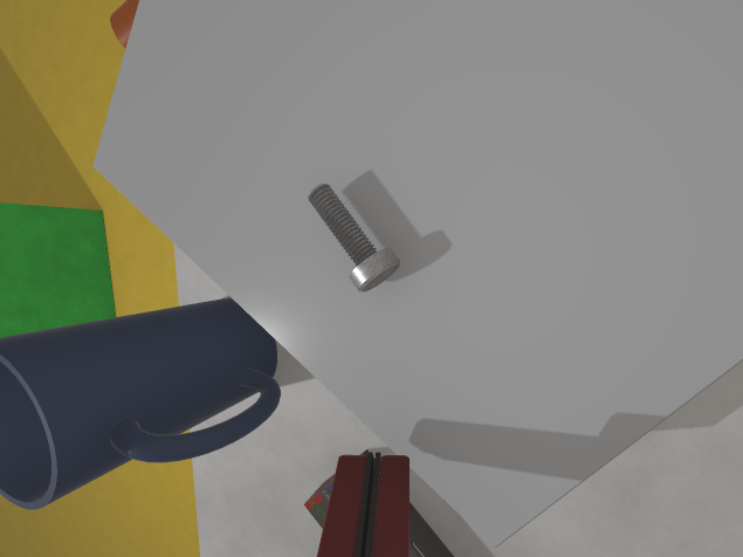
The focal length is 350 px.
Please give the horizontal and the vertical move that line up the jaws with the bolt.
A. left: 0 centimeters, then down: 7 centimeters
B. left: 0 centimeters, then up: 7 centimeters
B
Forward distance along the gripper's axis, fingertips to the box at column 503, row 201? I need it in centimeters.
2 centimeters
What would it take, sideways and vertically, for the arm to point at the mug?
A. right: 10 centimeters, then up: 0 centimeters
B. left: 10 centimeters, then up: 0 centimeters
B
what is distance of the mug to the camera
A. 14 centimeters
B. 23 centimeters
A
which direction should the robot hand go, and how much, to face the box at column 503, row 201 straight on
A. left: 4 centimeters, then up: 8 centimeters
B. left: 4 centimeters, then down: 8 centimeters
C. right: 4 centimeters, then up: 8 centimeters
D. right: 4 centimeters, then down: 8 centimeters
C
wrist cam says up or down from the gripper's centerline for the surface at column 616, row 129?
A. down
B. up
B
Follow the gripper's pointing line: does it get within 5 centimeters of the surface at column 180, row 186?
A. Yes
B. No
B
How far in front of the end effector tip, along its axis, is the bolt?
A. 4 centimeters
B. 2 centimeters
B
